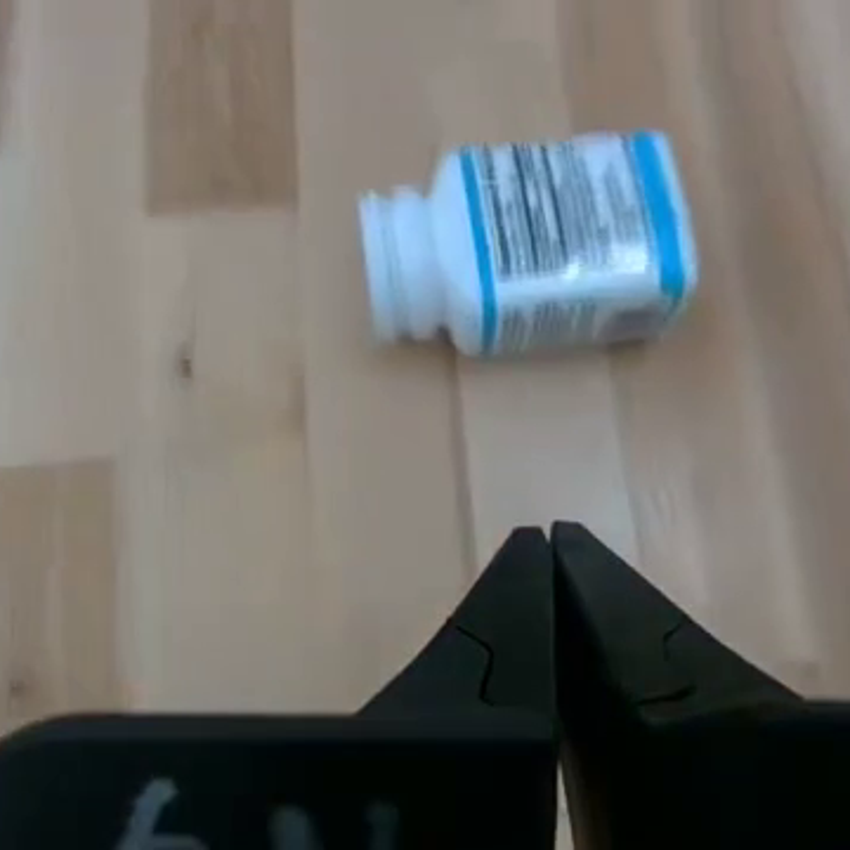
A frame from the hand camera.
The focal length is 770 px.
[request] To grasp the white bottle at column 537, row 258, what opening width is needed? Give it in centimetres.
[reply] Approximately 5 centimetres.
